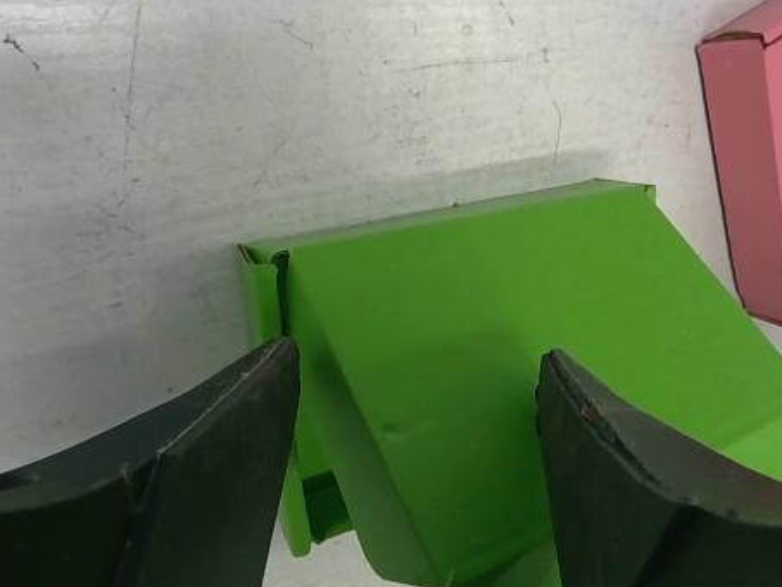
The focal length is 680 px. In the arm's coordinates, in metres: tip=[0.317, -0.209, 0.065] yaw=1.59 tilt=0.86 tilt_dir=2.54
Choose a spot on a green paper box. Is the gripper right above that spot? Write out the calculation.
Green paper box: pixel (425, 318)
Spot straight below the gripper: (415, 360)
Gap right in the image ≈ 0.005 m
Gap up in the image ≈ 0.007 m
Image right, in the arm's axes = (cos(yaw), sin(yaw)) = (cos(1.59), sin(1.59)) = (-0.019, 1.000)
Image up, in the arm's axes = (-sin(yaw), cos(yaw)) = (-1.000, -0.019)
Move = gap right × image right + gap up × image up = 0.005 × (-0.019, 1.000) + 0.007 × (-1.000, -0.019) = (-0.007, 0.005) m
Goal = tip + move = (0.317, -0.209) + (-0.007, 0.005) = (0.310, -0.204) m
Distance to move = √((-0.007)² + 0.005²) = 0.009 m
Lined up (within 0.02 m)? 0.009 < 0.02, so yes
